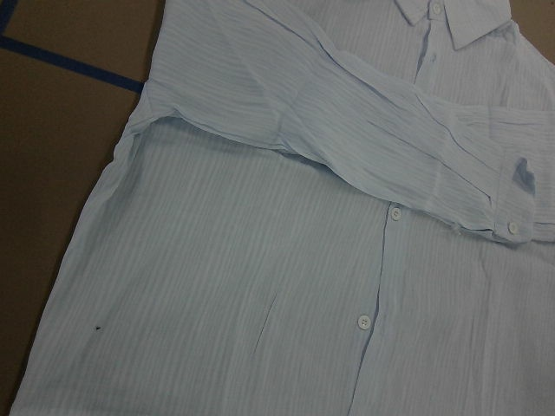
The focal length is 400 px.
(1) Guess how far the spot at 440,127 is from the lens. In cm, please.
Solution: It's about 43.9 centimeters away.
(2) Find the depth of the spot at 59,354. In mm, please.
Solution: I'd say 285 millimeters.
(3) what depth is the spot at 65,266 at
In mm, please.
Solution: I'd estimate 295 millimeters.
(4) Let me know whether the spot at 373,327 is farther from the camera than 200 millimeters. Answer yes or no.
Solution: yes
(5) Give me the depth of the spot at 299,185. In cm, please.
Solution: That's 37.2 centimeters.
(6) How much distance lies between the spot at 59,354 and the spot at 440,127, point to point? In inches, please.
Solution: Just about 16.3 inches.
